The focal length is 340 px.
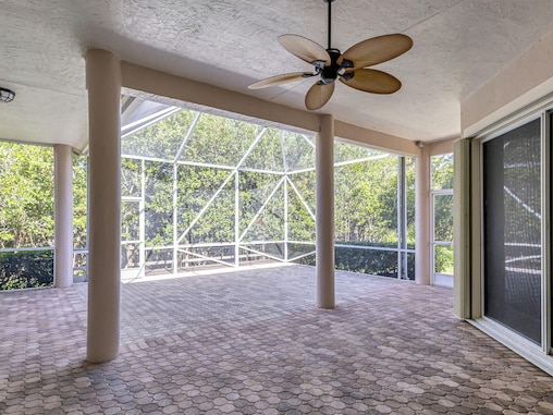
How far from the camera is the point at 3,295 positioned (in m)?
5.74

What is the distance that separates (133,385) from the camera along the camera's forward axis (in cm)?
264

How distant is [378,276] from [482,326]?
389 centimetres

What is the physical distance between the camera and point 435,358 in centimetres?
316

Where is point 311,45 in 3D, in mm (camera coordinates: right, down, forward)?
(220, -1017, 2168)

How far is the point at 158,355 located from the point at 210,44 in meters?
2.92

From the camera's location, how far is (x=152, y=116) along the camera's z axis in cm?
695

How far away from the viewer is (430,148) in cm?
685

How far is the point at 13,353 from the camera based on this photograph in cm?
322

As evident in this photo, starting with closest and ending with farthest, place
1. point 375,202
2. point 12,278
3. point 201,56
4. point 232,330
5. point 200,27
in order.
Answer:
point 200,27 < point 201,56 < point 232,330 < point 12,278 < point 375,202

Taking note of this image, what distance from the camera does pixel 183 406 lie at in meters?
2.34

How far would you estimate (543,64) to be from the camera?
112 inches

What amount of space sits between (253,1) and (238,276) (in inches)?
249

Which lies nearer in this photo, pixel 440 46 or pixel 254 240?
pixel 440 46

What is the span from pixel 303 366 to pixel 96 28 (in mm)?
3287

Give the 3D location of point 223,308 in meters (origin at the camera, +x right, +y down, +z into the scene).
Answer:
(-0.79, 1.50, 5.01)

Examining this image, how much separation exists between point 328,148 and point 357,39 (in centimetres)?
228

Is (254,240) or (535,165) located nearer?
(535,165)

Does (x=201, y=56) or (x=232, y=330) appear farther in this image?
(x=232, y=330)

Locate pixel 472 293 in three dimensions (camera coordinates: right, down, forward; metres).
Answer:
(2.46, 1.08, 4.31)

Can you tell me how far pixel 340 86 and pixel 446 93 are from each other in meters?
1.32

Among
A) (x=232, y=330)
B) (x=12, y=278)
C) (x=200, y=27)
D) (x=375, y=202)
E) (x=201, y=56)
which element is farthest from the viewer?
(x=375, y=202)

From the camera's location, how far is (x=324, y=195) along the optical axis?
506cm
